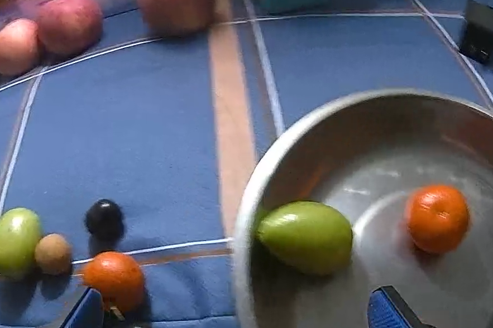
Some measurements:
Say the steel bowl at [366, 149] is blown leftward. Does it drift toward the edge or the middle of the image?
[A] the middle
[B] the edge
[A] the middle
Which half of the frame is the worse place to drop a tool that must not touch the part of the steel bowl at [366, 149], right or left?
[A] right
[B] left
[A] right
